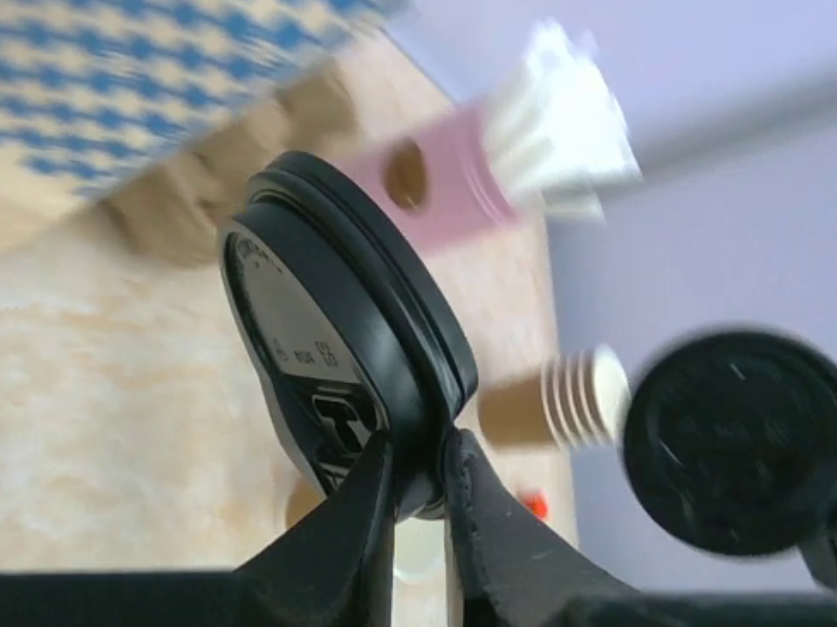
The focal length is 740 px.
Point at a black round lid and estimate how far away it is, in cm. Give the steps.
Location: (743, 443)
Opposite edges: (707, 550), (779, 335)
Apparent size = sqrt((779 - 707)^2 + (550 - 335)^2) = 227 px
Actual size: about 8.5 cm
Distance from the camera = focal length * actual size / apparent size = 740 * 8.5 / 227 = 27.7 cm
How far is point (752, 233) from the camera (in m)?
0.963
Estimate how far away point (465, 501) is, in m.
0.105
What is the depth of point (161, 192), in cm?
38.9
